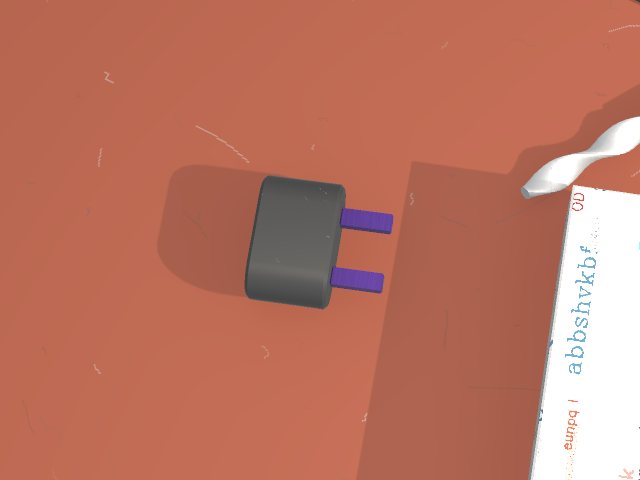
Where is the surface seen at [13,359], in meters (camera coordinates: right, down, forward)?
(-0.110, 0.043, 0.579)

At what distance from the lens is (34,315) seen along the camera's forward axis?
1.914ft

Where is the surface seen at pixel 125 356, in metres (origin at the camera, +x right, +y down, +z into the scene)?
(-0.069, 0.042, 0.576)

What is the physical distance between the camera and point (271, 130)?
59.8cm

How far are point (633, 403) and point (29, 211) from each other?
230 mm

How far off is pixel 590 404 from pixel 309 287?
0.10m

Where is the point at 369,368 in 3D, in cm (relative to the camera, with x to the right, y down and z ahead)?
(1.7, 4.5, 56.8)

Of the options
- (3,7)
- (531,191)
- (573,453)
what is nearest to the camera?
(573,453)

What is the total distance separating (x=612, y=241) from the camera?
1.762 feet

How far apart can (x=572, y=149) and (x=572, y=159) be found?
1.2 centimetres

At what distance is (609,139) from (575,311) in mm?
79

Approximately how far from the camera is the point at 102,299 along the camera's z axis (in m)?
0.58

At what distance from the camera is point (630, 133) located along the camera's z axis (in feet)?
1.90

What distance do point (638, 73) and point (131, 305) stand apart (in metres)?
0.20

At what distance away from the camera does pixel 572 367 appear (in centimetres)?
52.5

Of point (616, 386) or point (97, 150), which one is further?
point (97, 150)

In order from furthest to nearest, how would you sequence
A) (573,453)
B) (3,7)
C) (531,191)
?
(3,7), (531,191), (573,453)

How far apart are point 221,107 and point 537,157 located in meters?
0.12

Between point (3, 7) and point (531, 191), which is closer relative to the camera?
point (531, 191)

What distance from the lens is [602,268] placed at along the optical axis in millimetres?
535

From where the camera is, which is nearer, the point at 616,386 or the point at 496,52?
the point at 616,386

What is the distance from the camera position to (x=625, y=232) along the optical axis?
538 millimetres

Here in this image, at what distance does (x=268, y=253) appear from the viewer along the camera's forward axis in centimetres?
56.0
